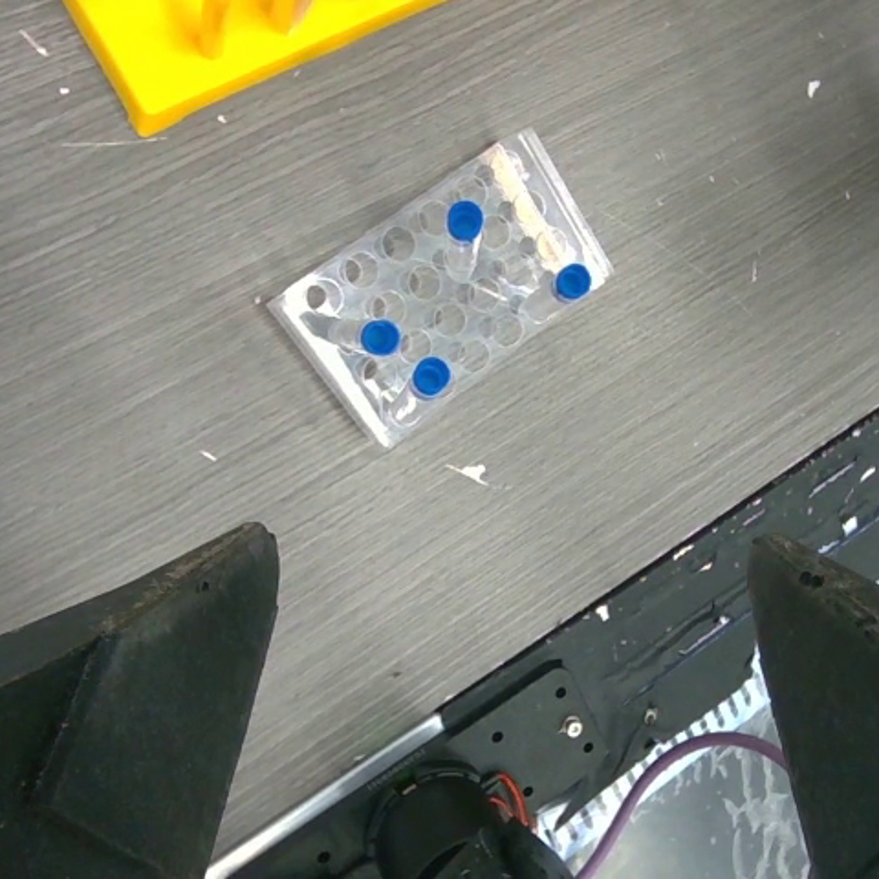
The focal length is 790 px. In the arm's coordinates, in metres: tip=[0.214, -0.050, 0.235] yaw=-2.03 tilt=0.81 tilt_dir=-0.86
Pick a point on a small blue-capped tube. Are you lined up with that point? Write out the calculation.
Small blue-capped tube: at (467, 218)
Spot straight below the gripper: (325, 418)
Error right in the image ~ 0.040 m
Error up in the image ~ 0.079 m
Image right, in the arm's axes = (cos(yaw), sin(yaw)) = (cos(-2.03), sin(-2.03)) = (-0.443, -0.896)
Image up, in the arm's axes = (-sin(yaw), cos(yaw)) = (0.896, -0.443)
Move = error right * image right + error up * image up = 0.040 * (-0.443, -0.896) + 0.079 * (0.896, -0.443) = (0.053, -0.071) m
New position = tip + move = (0.214, -0.050) + (0.053, -0.071) = (0.267, -0.121) m
Length of the move = sqrt(0.053**2 + (-0.071)**2) = 0.089 m
Lined up (within 0.02 m)? 0.089 >= 0.02, so no
